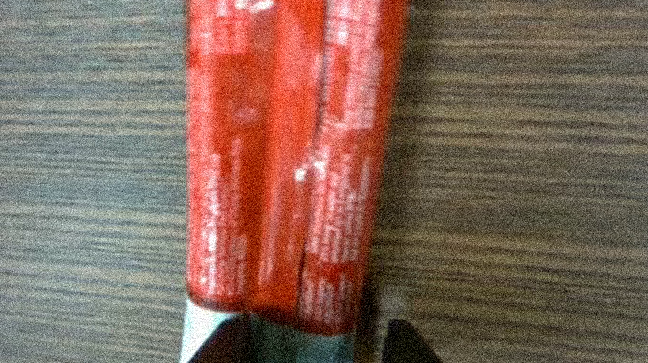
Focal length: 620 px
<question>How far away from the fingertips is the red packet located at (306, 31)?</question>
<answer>Around 1.9 inches, I'd say.</answer>
